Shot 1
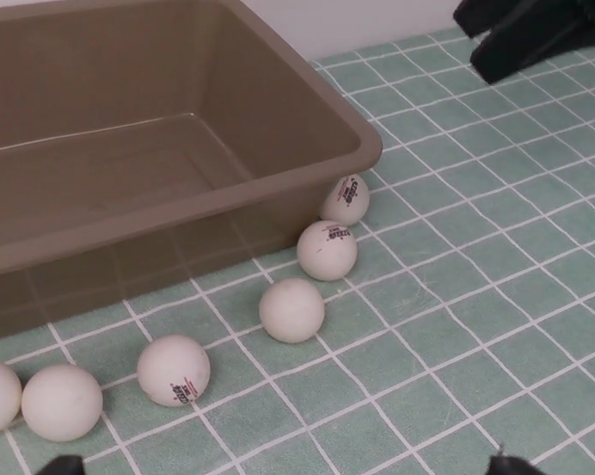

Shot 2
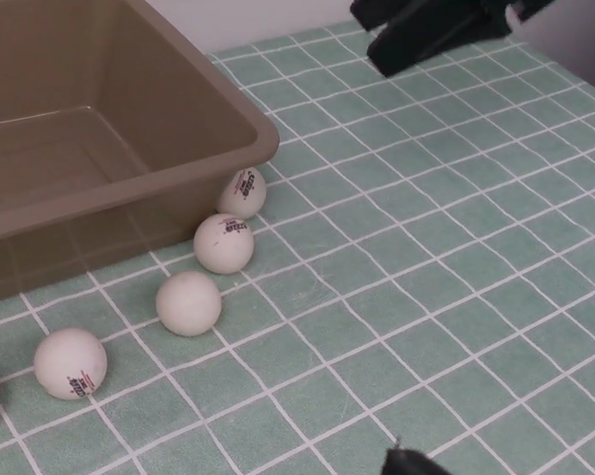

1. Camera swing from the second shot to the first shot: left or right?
left
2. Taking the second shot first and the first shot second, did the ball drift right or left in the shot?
right
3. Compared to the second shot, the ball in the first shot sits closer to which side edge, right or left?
right
